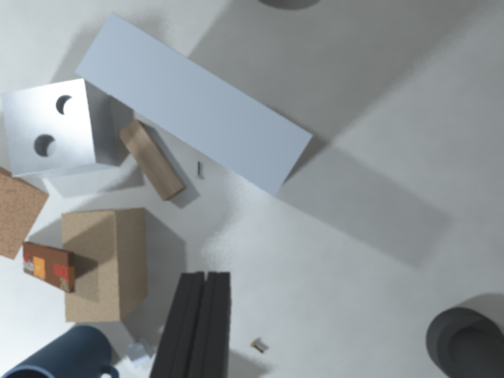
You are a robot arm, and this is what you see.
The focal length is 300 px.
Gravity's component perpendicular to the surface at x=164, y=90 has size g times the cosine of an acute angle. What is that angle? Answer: 0°
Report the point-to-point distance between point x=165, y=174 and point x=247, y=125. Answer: 179mm
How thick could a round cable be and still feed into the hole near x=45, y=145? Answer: 28mm
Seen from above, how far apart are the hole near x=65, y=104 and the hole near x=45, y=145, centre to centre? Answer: 55mm
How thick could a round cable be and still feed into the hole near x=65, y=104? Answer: 27mm
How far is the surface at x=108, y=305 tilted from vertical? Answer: 90°
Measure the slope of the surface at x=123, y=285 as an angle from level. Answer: 89°
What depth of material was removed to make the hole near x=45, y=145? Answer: 14mm
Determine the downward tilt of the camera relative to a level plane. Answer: 87°
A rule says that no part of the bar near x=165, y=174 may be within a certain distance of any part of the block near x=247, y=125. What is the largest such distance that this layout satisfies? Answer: 8mm
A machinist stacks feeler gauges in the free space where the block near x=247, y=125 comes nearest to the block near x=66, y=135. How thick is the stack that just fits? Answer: 48mm
